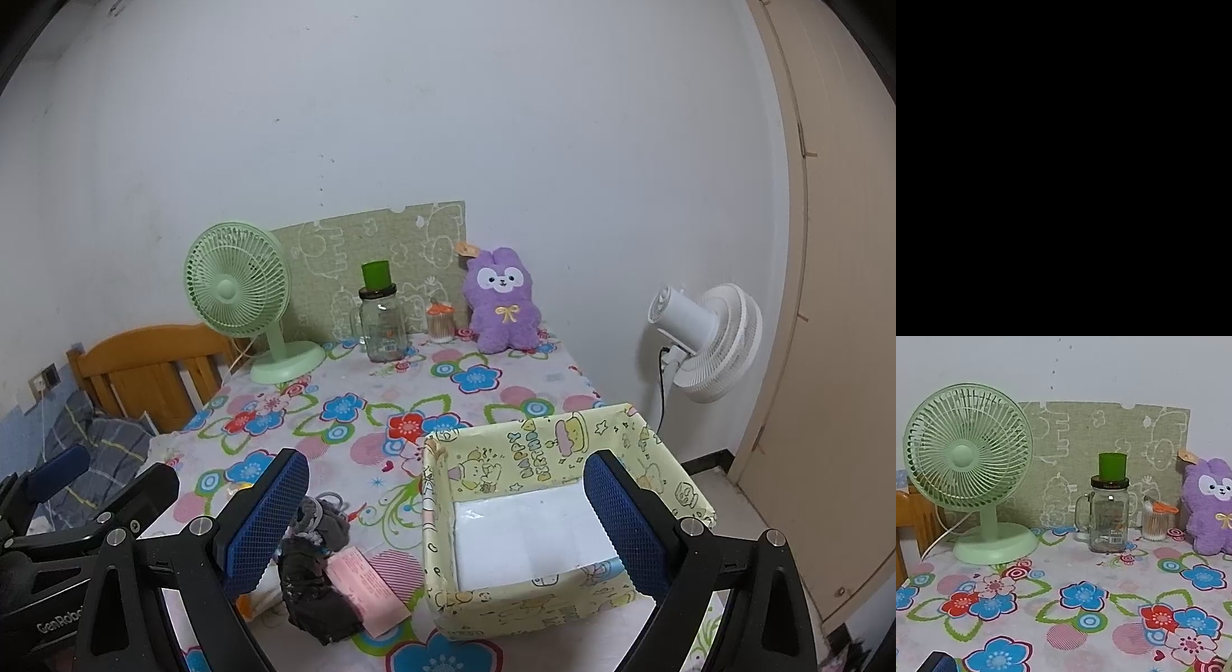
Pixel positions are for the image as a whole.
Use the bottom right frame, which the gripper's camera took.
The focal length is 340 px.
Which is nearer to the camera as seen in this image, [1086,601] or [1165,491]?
[1086,601]

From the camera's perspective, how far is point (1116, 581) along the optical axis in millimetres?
543

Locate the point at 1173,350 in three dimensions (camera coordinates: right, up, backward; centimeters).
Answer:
(22.8, 34.7, -66.1)

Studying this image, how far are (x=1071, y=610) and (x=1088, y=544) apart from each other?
23.4 centimetres

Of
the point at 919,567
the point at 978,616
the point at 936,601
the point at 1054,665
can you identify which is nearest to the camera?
the point at 1054,665

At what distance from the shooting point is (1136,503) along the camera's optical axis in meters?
0.765

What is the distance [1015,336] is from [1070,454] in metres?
0.294

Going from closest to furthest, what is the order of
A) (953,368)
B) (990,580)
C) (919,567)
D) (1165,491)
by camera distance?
(990,580) < (919,567) < (953,368) < (1165,491)

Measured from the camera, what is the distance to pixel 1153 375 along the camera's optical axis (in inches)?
26.81

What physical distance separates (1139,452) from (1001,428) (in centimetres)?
34.6

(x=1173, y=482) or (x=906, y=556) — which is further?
(x=906, y=556)

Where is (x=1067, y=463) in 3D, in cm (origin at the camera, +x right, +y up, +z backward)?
(0.8, 9.1, -74.6)

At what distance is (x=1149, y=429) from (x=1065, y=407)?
0.187 metres

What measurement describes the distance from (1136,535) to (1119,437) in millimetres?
220

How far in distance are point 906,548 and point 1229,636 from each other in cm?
76.3

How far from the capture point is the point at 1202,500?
2.127ft

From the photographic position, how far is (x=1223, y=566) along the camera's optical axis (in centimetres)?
58.2

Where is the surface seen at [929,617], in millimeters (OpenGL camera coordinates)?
(-203, -159, -450)

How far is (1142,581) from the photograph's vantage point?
1.760 feet

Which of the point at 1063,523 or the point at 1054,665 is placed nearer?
the point at 1054,665

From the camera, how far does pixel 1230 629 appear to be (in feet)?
1.321

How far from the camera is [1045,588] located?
1.733 feet

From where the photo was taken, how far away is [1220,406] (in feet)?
2.263
